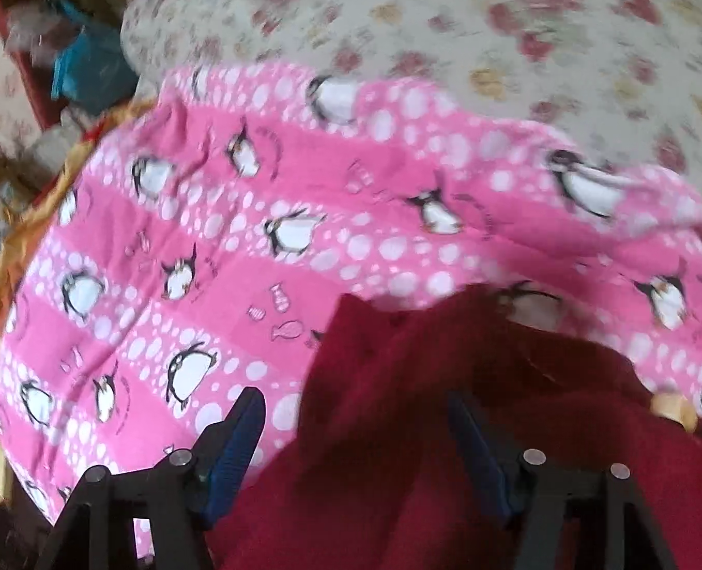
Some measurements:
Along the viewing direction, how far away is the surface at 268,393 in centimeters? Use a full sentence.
Judging by eye, the surface at 268,393 is 18.1 centimeters from the camera.
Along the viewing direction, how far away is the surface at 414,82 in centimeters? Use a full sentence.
Judging by eye, the surface at 414,82 is 17.9 centimeters from the camera.
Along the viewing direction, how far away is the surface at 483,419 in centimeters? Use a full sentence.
Judging by eye, the surface at 483,419 is 8.7 centimeters from the camera.
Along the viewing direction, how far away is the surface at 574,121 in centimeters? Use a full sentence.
Judging by eye, the surface at 574,121 is 14.6 centimeters from the camera.
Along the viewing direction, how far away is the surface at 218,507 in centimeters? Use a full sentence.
Judging by eye, the surface at 218,507 is 6.2 centimeters from the camera.
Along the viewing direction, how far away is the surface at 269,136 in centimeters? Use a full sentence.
Judging by eye, the surface at 269,136 is 25.6 centimeters from the camera.
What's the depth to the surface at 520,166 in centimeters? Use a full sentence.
The depth of the surface at 520,166 is 16.2 centimeters.
